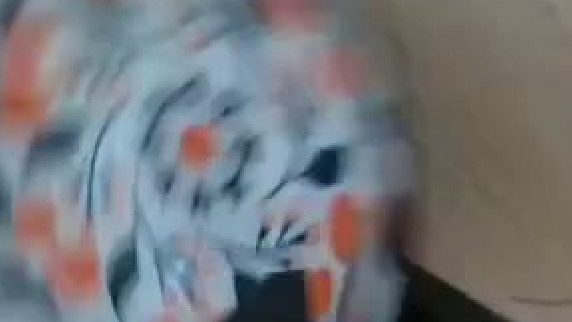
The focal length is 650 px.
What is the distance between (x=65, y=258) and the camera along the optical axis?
0.428 ft

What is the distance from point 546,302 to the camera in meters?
0.122

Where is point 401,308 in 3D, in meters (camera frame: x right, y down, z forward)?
(0.016, 0.020, 0.088)

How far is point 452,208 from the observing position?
0.418 feet

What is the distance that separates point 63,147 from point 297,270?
0.060 metres

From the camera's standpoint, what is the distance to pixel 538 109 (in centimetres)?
11.9

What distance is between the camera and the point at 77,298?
0.128m

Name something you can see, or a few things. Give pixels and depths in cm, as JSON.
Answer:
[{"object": "white floral mini bowl", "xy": [111, 117], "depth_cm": 13.0}]

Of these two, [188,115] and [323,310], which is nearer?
[323,310]

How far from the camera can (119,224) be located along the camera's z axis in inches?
5.02

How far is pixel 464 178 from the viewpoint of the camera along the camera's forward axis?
12.6 cm

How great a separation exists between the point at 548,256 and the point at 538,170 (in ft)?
0.053

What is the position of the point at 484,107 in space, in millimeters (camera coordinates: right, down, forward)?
(37, -10, 123)

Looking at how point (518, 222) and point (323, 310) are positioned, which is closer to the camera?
point (323, 310)

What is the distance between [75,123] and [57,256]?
27 millimetres

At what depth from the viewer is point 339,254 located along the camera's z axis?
3.81 inches

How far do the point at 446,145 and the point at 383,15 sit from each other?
0.029 meters
